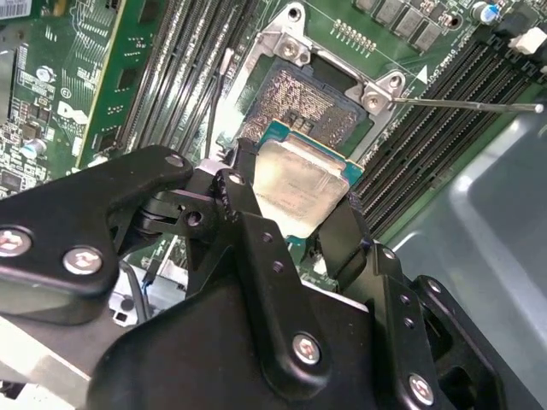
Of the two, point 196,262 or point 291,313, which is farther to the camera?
point 196,262

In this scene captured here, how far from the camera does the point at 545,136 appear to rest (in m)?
0.154

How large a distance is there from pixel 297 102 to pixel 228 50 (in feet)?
0.130

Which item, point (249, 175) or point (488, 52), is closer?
point (249, 175)

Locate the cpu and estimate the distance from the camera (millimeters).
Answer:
(301, 181), 143 millimeters

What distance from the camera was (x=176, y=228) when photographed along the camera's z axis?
102 millimetres

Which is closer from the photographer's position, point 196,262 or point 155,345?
point 155,345

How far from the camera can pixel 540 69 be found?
0.471ft

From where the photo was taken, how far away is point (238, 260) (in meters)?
0.082

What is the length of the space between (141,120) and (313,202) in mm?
98

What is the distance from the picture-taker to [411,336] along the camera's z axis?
0.081 meters

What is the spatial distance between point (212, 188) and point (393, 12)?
0.105 m

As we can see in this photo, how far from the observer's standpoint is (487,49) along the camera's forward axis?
0.148 m

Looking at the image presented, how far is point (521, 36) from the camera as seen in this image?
0.435 ft

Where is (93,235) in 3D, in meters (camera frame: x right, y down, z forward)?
(-0.035, 0.006, 0.066)

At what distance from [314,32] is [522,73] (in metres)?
0.095

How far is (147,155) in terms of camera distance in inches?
3.93

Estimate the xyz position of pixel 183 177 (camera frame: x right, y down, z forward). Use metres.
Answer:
(-0.027, -0.008, 0.102)
